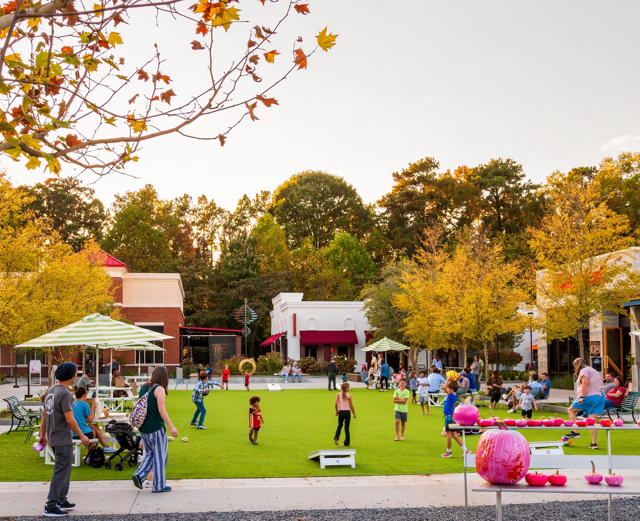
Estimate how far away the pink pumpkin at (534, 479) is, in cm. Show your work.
Opposite edges: (524, 478), (548, 478)
True size ≈ 23.9 cm
Apparent size = 548 - 524 = 24 px
Focal length ≈ 620 px
Distance from the camera = focal length · true size / apparent size = 620 · 23.9 / 24 = 617.4 cm
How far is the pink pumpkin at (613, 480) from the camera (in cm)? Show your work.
Opposite edges: (604, 479), (623, 479)
True size ≈ 20.1 cm
Apparent size = 623 - 604 = 19 px
Distance from the camera = focal length · true size / apparent size = 620 · 20.1 / 19 = 655.9 cm
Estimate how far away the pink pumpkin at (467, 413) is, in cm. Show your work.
Opposite edges: (452, 415), (479, 415)
True size ≈ 33.5 cm
Apparent size = 479 - 452 = 27 px
Distance from the camera = focal length · true size / apparent size = 620 · 33.5 / 27 = 769.3 cm
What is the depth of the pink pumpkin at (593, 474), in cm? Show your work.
Opposite edges: (591, 460), (591, 484)
True size ≈ 24.7 cm
Apparent size = 484 - 460 = 24 px
Distance from the camera = focal length · true size / apparent size = 620 · 24.7 / 24 = 638.1 cm
